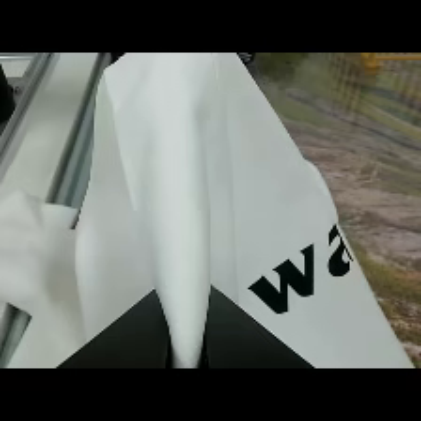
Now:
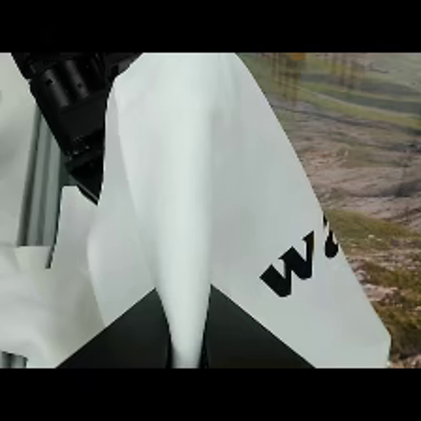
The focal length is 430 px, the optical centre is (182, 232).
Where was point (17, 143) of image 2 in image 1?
[64, 104]
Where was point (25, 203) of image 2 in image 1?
[60, 163]
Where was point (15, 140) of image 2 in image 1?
[63, 100]
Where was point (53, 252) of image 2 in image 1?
[79, 216]
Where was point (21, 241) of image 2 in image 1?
[50, 198]
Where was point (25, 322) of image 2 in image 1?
[39, 277]
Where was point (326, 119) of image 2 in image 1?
[379, 135]
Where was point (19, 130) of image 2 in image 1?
[68, 91]
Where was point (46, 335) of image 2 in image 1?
[57, 294]
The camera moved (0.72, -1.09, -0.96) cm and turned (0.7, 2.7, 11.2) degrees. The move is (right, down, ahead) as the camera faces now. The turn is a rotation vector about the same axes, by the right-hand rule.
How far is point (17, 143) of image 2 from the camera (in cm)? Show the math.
Same point in image 1: (64, 104)
Lens distortion: small
With the camera's turn undone = (64, 104) rotated by (-0.7, -2.7, -11.2) degrees = (20, 135)
Shift in y = 135 - 143 = -8 px, too small to triangulate
Depth ~ 68.6 cm
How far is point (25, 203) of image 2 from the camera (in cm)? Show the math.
Same point in image 1: (60, 163)
Lens distortion: small
With the camera's turn undone = (60, 163) rotated by (-0.7, -2.7, -11.2) degrees = (27, 195)
Shift in y = 195 - 203 = -8 px, too small to triangulate
Depth ~ 59.4 cm
